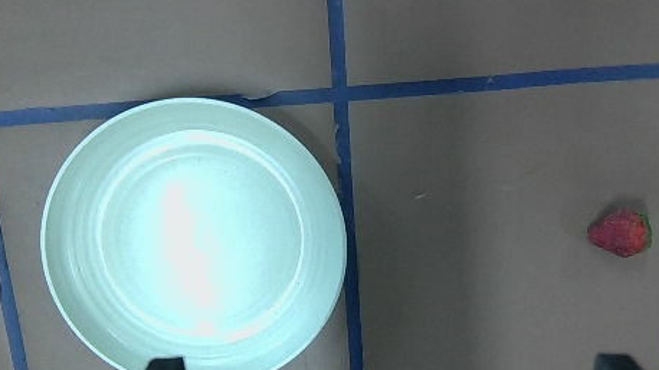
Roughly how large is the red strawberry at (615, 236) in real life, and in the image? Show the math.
True span: about 3.6 cm
Edges: (597, 246), (647, 221)
Apparent span = sqrt((647 - 597)^2 + (246 - 221)^2) = 56 px
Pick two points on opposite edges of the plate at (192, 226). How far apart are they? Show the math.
True span: about 19.7 cm
Edges: (44, 207), (341, 277)
Apparent span = sqrt((341 - 44)^2 + (277 - 207)^2) = 305 px
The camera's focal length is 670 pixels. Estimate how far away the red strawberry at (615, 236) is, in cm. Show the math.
Depth = focal length * true span / apparent span = 670 * 3.6 / 56 = 43.1 cm
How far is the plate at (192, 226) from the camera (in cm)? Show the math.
Depth = focal length * true span / apparent span = 670 * 19.7 / 305 = 43.3 cm
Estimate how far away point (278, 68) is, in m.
0.437
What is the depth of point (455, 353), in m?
0.491
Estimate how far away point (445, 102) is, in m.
0.448
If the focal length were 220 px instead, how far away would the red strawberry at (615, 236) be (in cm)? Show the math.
Depth = focal length * true span / apparent span = 220 * 3.6 / 56 = 14.1 cm
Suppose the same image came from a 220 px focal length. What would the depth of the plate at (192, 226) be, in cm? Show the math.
Depth = focal length * true span / apparent span = 220 * 19.7 / 305 = 14.2 cm
